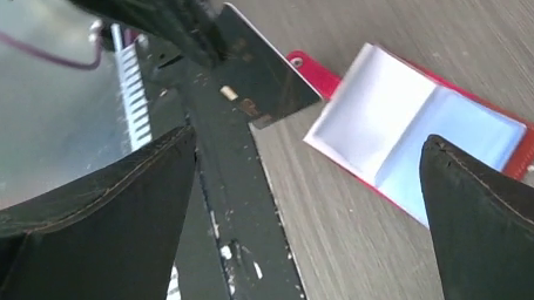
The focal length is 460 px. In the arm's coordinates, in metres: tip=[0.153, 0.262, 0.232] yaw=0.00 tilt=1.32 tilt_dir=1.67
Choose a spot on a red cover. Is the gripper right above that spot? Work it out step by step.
Red cover: pixel (324, 79)
Where the gripper would land: (421, 224)
Offset right in the image ≈ -0.072 m
Offset up in the image ≈ 0.127 m
Image right, in the arm's axes = (cos(yaw), sin(yaw)) = (cos(0.00), sin(0.00)) = (1.000, 0.000)
Image up, in the arm's axes = (-sin(yaw), cos(yaw)) = (0.000, 1.000)
Move = offset right × image right + offset up × image up = -0.072 × (1.000, 0.000) + 0.127 × (0.000, 1.000) = (-0.072, 0.127) m
Target = tip + move = (0.153, 0.262) + (-0.072, 0.127) = (0.081, 0.389) m
Length of the move = √((-0.072)² + 0.127²) = 0.146 m
Lined up (within 0.02 m)? 0.146 ≥ 0.02, so no
